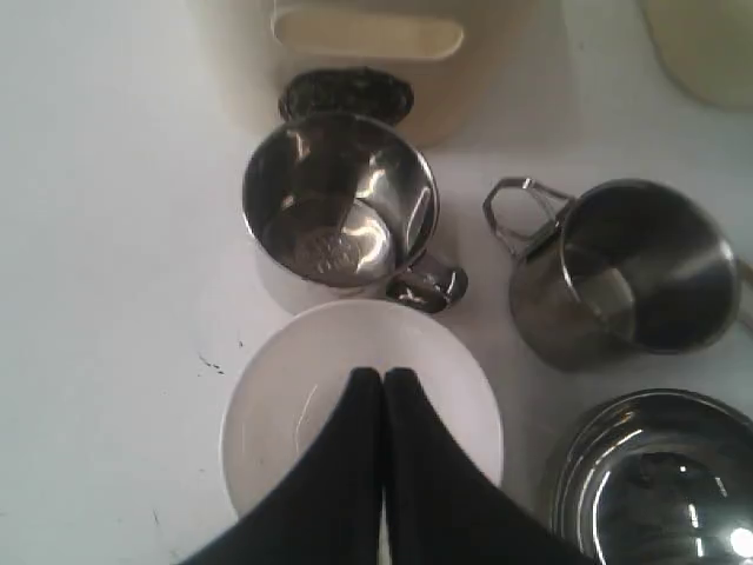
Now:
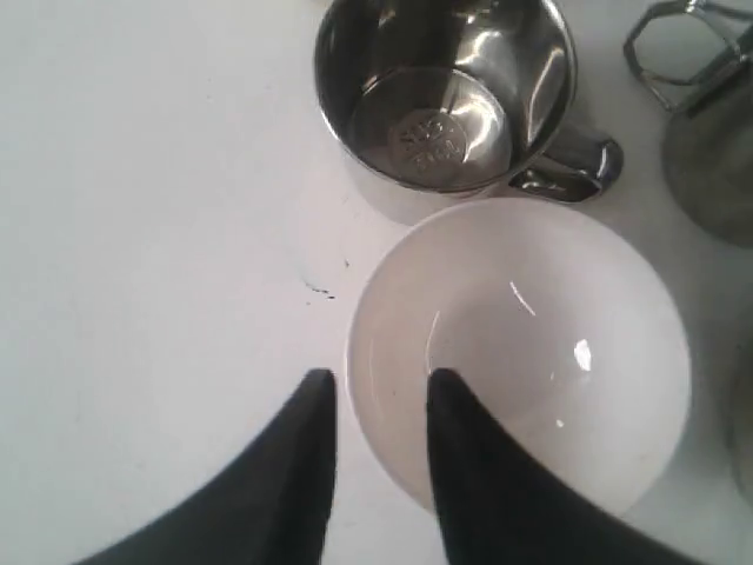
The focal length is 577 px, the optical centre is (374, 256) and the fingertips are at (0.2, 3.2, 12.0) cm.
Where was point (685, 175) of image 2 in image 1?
[522, 307]
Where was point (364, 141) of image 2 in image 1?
[274, 243]
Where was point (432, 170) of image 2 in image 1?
[327, 274]
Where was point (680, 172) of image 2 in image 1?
[519, 304]
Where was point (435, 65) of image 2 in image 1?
[341, 195]
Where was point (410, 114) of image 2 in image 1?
[316, 229]
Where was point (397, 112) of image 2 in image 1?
[305, 226]
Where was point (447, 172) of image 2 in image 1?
[340, 278]
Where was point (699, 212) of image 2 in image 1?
[531, 338]
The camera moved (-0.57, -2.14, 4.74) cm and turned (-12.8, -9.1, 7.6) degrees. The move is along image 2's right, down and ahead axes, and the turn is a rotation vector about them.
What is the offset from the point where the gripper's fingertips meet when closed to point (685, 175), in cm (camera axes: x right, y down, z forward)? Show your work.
Same point in image 1: (522, 307)
Lens distortion: small
Corrected for the turn = (522, 307) rotated by (12.8, 9.1, -7.6) degrees = (624, 149)
Disparity in x = 624 - 685 = -61 px
Pixels from centre = 624 - 374 = 250 px
Depth = (focal length * move right - pixels from centre * move ahead) / disparity = (577 * (-0.57) - 250 * 4.74) / (-61) = (-328.89 - 1185) / (-61) = -1513.89 / (-61) = 24.8 cm
Right of the camera: about 13.2 cm
Down from the camera: about -3.4 cm
From the fingertips = (right, down, depth) - fingertips = (13.2, -3.4, 24.8) - (0.2, 3.2, 12.0) = (13.0, -6.6, 12.8) cm
Between the fingers? no
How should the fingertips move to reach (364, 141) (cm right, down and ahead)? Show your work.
Same point in image 1: (274, 243)
Lens distortion: small
Corrected for the turn = (274, 243) rotated by (12.8, 9.1, -7.6) degrees = (356, 120)
Disparity in y = 120 - 141 = -21 px
Pixels from centre = 120 - 256 = -136 px
Depth = (focal length * move down - pixels from centre * move ahead) / disparity = (577 * (-2.14) - (-136) * 4.74) / (-21) = (-1234.78 - (-644.64)) / (-21) = -590.14 / (-21) = 28.1 cm
Right of the camera = (x - centre x) * depth / focal length = (364 - 374) * 28.1 / 577 = -0.5 cm
Down from the camera = (y - centre y) * depth / focal length = (141 - 256) * 28.1 / 577 = -5.6 cm
From the fingertips = (right, down, depth) - fingertips = (-0.5, -5.6, 28.1) - (0.2, 3.2, 12.0) = (-0.7, -8.8, 16.1) cm
Between the fingers? no
